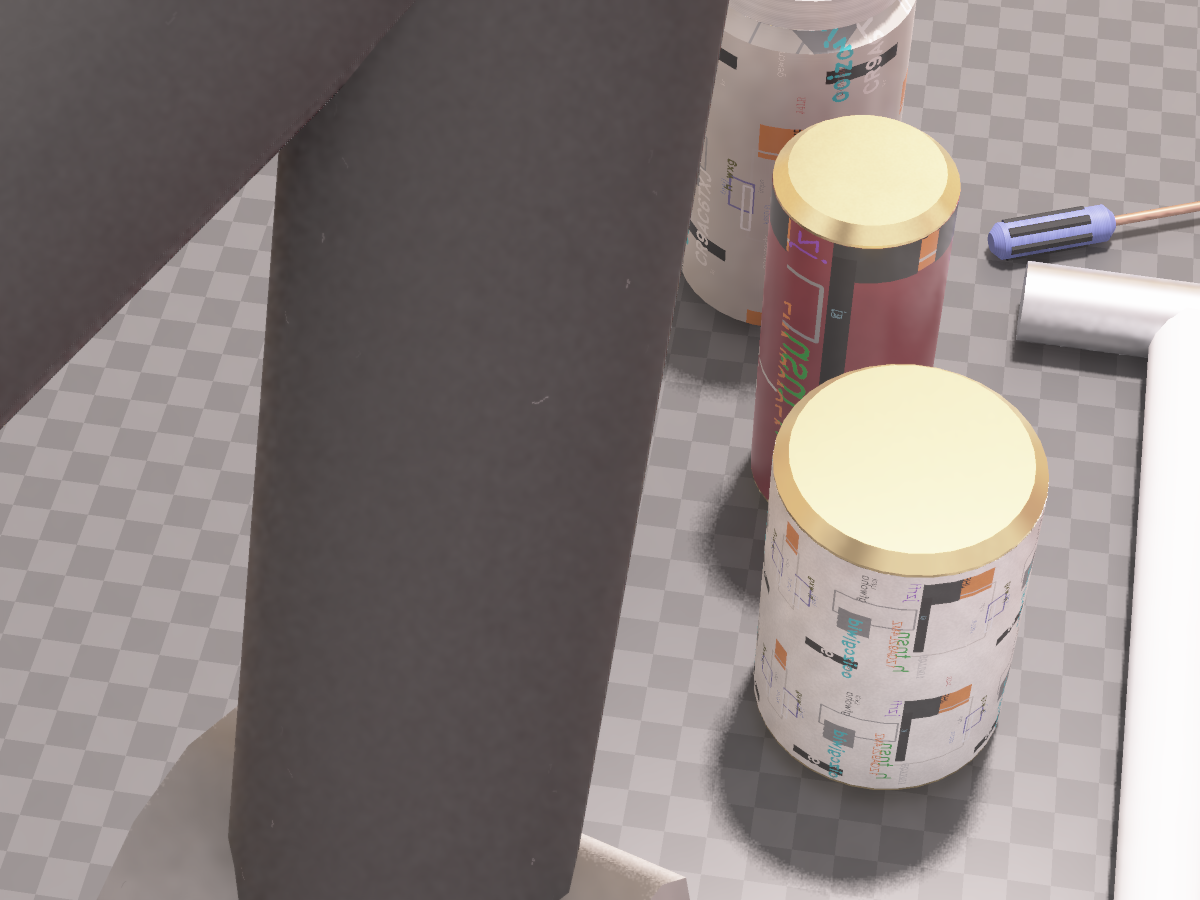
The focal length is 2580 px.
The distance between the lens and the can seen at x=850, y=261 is 28.3 in.
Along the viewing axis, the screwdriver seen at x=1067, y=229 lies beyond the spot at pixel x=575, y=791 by 15.1 in.
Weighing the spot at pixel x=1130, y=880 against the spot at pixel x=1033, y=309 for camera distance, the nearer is the spot at pixel x=1130, y=880.
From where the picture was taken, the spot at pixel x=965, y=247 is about 35.3 in away.
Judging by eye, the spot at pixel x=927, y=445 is 27.3 in from the camera.
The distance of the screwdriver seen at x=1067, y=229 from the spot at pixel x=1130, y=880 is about 10.3 in.
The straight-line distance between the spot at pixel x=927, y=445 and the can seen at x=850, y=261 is 2.4 in.
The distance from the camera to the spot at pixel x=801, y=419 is 27.5 in.
